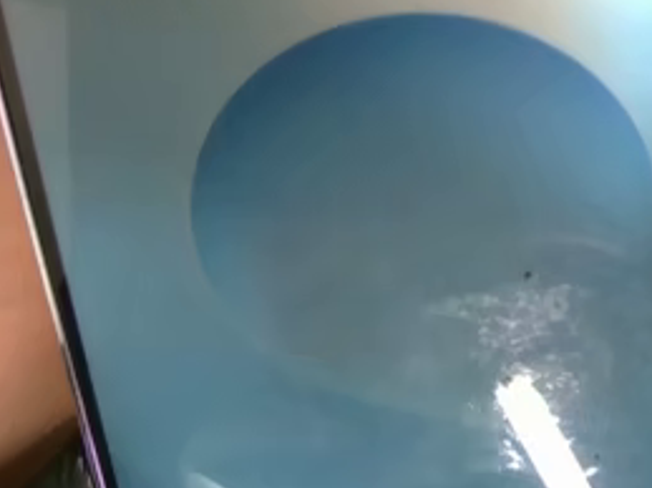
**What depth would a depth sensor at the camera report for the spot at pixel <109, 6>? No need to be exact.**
0.07 m

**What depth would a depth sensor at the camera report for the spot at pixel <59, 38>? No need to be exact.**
0.07 m

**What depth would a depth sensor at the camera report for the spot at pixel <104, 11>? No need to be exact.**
0.07 m

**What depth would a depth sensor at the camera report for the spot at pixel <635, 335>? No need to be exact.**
0.08 m

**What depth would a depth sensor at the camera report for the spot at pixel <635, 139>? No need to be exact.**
0.07 m

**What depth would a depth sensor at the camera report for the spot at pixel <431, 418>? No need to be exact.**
0.09 m

